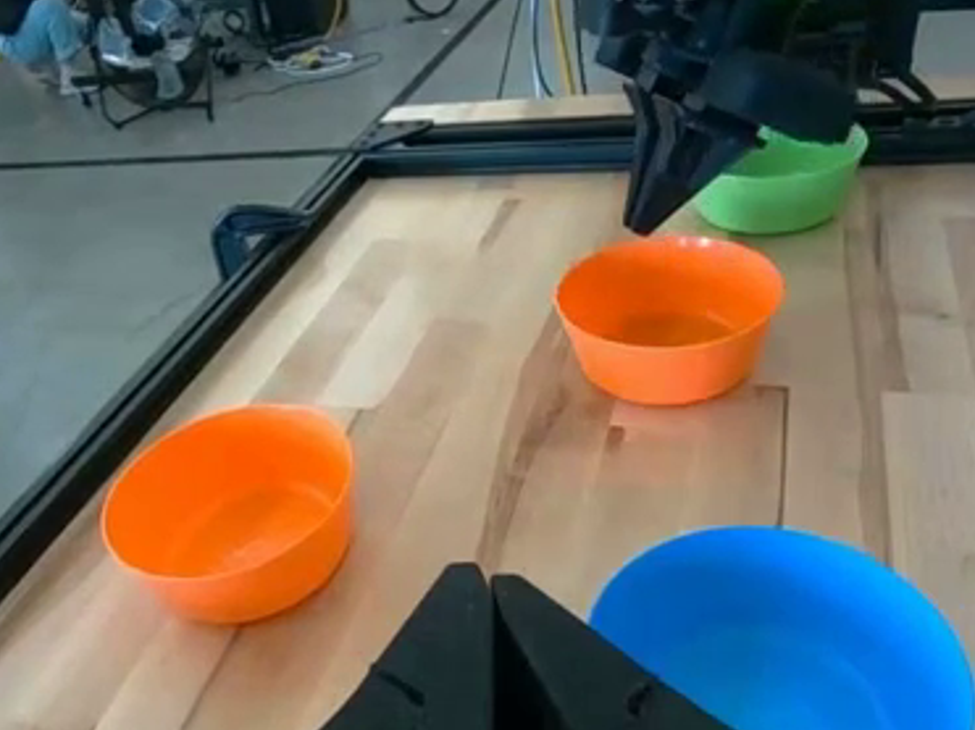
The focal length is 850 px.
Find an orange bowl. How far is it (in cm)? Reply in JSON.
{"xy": [229, 500], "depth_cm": 44.9}
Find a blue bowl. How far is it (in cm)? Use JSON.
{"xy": [760, 613], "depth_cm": 32.7}
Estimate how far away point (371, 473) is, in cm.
45.8
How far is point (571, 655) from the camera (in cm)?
8.0
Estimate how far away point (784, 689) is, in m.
0.316
